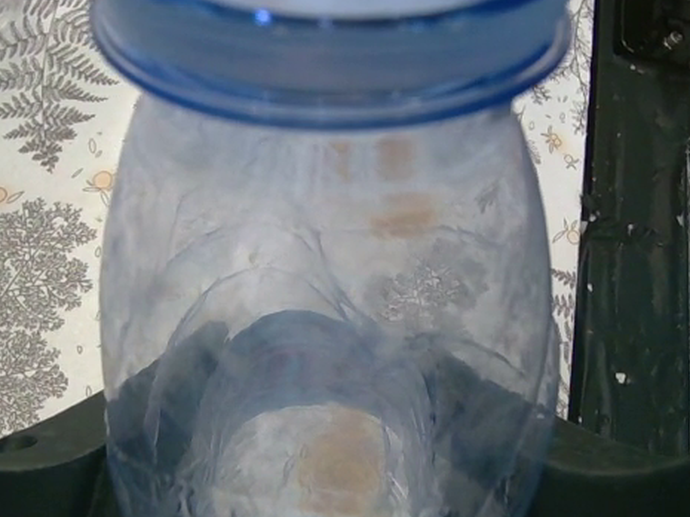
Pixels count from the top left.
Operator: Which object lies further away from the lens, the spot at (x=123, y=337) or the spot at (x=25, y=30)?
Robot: The spot at (x=25, y=30).
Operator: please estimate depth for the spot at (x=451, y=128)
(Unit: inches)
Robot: 14 in.
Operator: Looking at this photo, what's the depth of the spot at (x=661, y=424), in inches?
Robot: 13 in.
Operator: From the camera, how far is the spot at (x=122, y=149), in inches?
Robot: 12 in.
